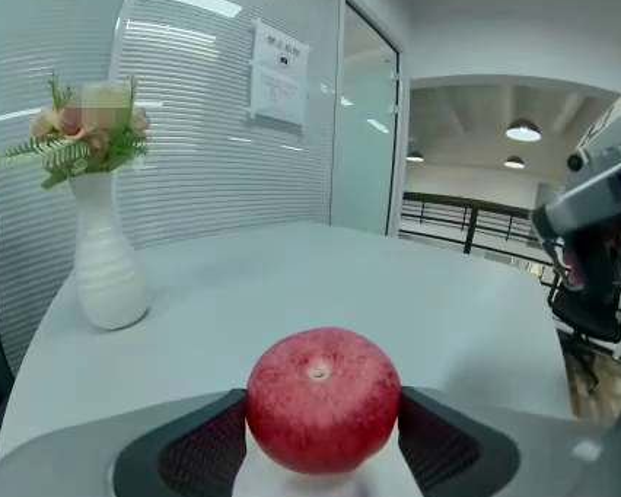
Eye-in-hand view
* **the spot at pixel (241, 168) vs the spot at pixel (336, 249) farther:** The spot at pixel (241, 168)
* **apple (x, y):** (322, 400)
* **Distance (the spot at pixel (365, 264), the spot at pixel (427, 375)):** 0.346 m
